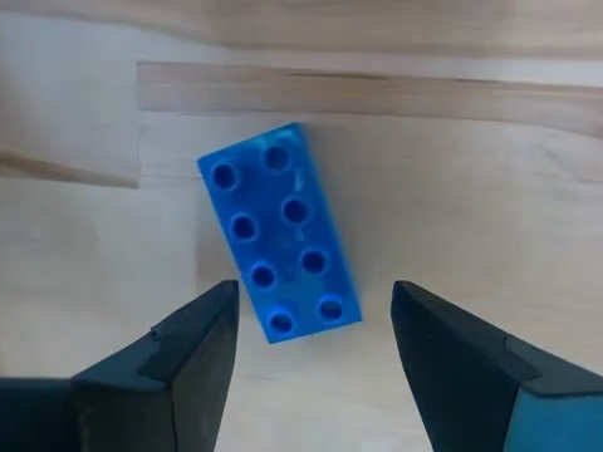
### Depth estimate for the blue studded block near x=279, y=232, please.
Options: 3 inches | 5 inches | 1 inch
5 inches

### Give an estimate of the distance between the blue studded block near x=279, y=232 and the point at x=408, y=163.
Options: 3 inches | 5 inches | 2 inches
2 inches

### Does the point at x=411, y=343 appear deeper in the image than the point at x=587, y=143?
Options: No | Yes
No

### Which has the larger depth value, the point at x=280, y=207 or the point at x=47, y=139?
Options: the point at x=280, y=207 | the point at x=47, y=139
the point at x=47, y=139

